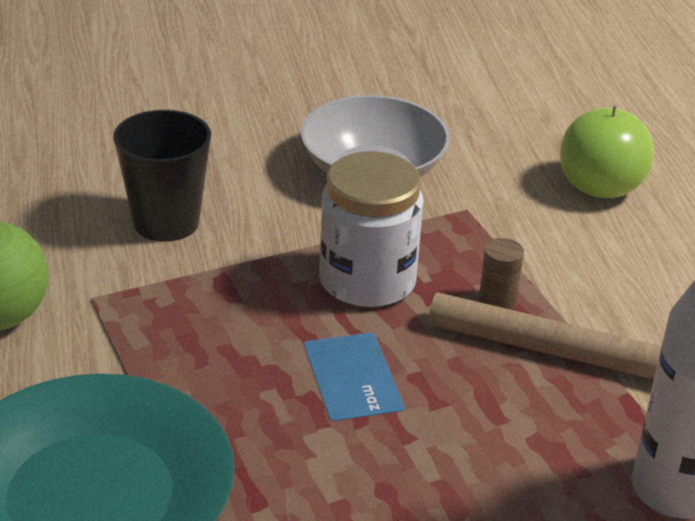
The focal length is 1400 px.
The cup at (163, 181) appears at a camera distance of 42.7 inches.
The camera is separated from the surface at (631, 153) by 45.6 inches.
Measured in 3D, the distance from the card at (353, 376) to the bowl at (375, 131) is 12.6 inches.
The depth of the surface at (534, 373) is 40.0 inches.
